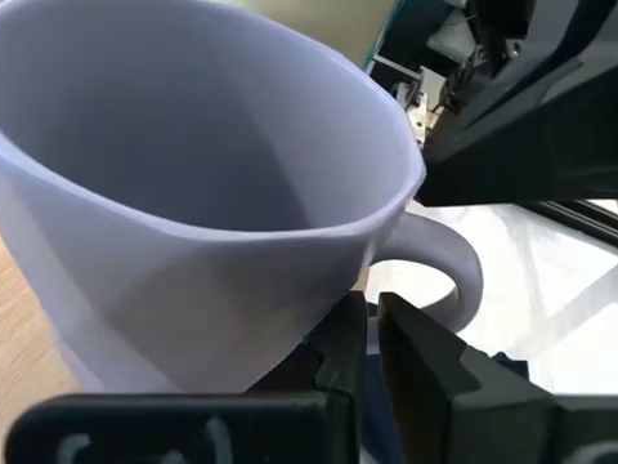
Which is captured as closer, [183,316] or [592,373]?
[183,316]

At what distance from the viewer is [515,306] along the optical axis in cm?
44.8

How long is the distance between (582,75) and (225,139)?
10.2 cm

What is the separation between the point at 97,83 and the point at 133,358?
0.07 m

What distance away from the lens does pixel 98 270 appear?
0.07m

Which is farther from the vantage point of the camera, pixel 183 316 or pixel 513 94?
pixel 513 94

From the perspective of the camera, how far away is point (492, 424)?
0.05 metres

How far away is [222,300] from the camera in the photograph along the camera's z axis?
3.03 inches

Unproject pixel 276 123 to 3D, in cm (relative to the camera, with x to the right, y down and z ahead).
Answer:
(-1.0, -3.4, 13.3)

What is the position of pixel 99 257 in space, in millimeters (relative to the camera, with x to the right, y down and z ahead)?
(-34, 4, 70)

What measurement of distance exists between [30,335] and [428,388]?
5.12 inches

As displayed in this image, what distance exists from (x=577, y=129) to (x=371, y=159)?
53mm

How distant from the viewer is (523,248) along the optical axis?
533 millimetres

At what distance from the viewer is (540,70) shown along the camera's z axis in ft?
0.37

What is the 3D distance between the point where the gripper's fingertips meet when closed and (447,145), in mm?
50

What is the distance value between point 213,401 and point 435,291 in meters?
0.41

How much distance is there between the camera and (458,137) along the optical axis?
0.11 meters

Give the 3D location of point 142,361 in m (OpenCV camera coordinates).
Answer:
(-0.036, 0.028, 0.092)

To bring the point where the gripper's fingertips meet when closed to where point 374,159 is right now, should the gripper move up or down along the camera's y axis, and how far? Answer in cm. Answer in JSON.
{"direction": "up", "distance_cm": 4.0}

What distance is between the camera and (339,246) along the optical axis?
0.253 ft

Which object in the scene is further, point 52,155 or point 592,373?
point 592,373

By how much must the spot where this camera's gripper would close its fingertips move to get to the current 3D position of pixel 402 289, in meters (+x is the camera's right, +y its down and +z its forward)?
(0.076, 0.036, 0.301)

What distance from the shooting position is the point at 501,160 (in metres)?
0.11

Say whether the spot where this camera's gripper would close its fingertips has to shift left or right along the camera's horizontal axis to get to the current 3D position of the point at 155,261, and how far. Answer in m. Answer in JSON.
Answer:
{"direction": "left", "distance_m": 0.042}

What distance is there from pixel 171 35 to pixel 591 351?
0.51m

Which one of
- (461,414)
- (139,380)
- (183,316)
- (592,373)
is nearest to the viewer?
(461,414)

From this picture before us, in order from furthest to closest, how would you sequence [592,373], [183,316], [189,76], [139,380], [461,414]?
[592,373], [189,76], [139,380], [183,316], [461,414]
